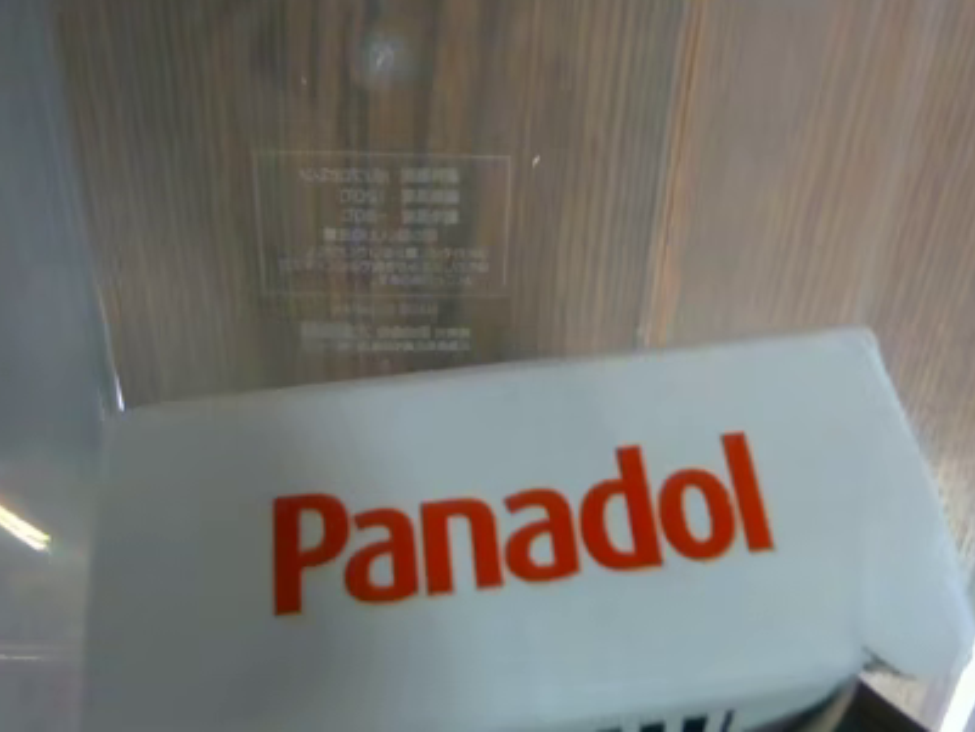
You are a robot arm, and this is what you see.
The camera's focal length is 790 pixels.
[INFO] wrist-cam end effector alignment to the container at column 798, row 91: Right: 5.6 cm, up: 4.1 cm.
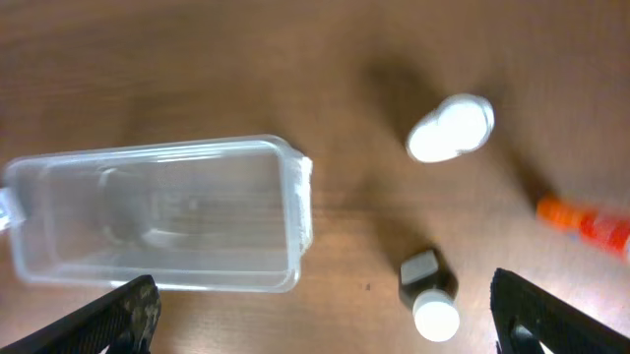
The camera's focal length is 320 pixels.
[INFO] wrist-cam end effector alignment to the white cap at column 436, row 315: Right: 8.9 cm, down: 11.5 cm.
